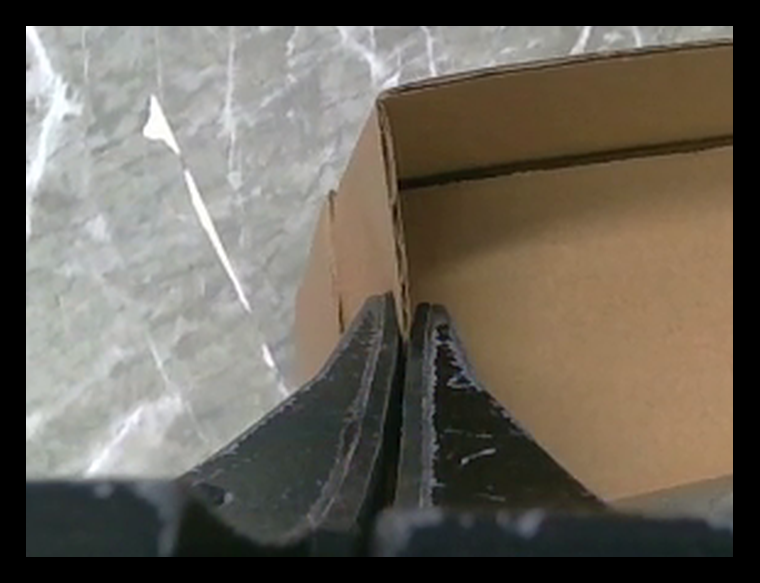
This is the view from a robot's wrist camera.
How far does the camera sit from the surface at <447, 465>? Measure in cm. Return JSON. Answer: {"answer_cm": 8.5}
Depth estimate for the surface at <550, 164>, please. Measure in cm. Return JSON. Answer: {"answer_cm": 19.0}
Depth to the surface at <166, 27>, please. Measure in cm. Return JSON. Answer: {"answer_cm": 40.2}
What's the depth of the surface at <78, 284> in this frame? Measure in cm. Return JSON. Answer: {"answer_cm": 35.9}
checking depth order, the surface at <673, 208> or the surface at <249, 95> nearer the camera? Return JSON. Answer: {"answer": "surface at <673, 208>"}
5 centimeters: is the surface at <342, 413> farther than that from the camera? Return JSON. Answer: {"answer": true}
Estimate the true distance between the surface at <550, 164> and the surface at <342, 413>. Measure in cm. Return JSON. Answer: {"answer_cm": 10.6}
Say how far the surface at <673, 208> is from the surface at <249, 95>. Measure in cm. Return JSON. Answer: {"answer_cm": 24.2}
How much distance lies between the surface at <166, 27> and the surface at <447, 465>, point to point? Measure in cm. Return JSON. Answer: {"answer_cm": 35.4}
